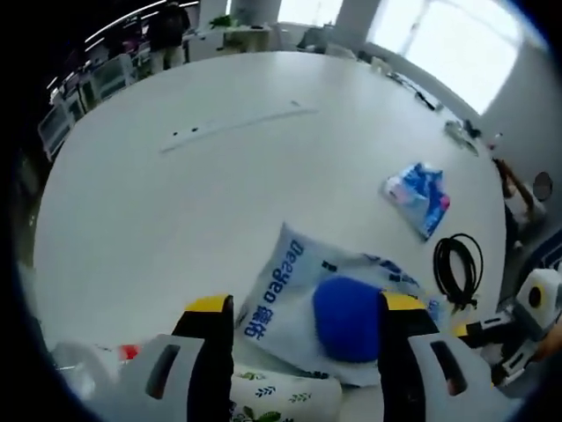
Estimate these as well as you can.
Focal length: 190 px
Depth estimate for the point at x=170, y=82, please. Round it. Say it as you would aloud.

thirty-nine centimetres

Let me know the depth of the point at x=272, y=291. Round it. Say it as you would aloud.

fourteen centimetres

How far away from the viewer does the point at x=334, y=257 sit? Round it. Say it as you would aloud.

seventeen centimetres

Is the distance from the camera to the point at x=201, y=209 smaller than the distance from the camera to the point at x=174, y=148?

yes

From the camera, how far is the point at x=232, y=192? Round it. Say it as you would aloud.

twenty-one centimetres

